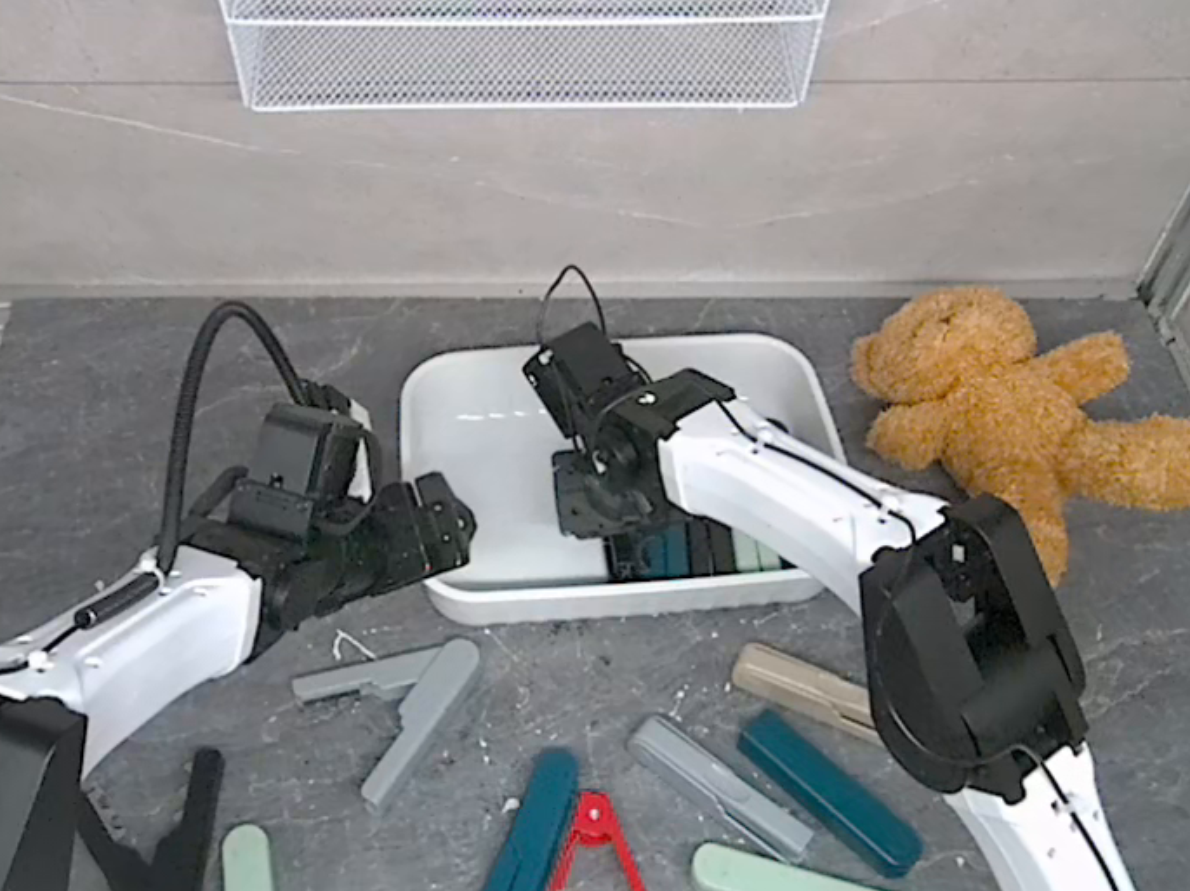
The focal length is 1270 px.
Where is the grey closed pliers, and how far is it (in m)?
(747, 803), 0.874 m
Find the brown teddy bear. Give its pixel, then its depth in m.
(961, 374), 1.077 m
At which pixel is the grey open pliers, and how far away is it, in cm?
(428, 683), 94.8 cm
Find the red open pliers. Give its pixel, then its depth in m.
(595, 822), 0.875 m
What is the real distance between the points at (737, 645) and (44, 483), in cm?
60.2
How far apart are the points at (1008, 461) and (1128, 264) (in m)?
0.38
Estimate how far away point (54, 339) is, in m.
1.21
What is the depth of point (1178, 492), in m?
0.94
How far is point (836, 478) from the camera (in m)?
0.69
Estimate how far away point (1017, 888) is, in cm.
65.3
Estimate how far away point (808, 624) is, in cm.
100.5
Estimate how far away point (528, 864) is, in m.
0.86
